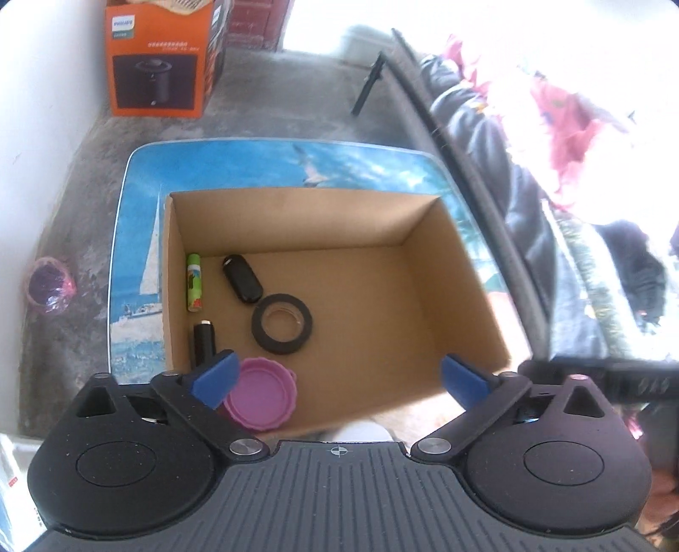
In the real world, how wide is the black oval fob?
Answer: In reality, the black oval fob is 29 mm wide.
Let me know the depth of the black oval fob.
Answer: Judging by eye, the black oval fob is 334 mm from the camera.
Which of the pink lid and the cardboard box seen at column 380, row 269 is the camera farther from?
Answer: Measured from the camera, the farther of the pink lid and the cardboard box seen at column 380, row 269 is the cardboard box.
